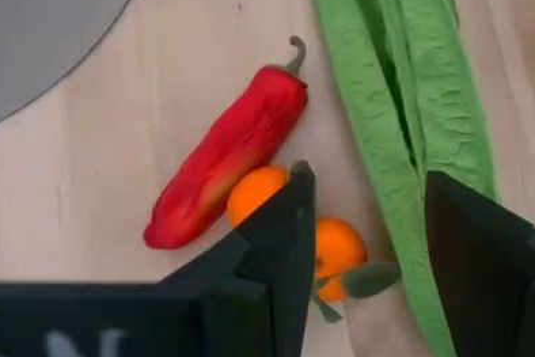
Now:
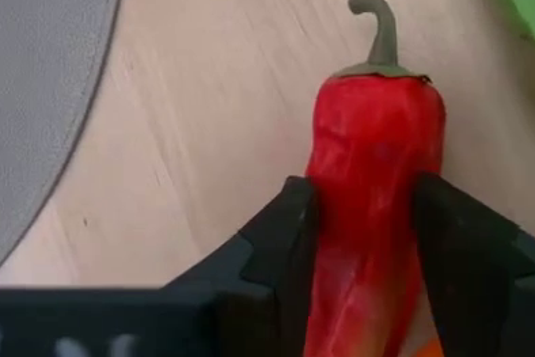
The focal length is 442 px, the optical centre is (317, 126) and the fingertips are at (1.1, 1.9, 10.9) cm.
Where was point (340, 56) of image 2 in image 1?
[251, 47]
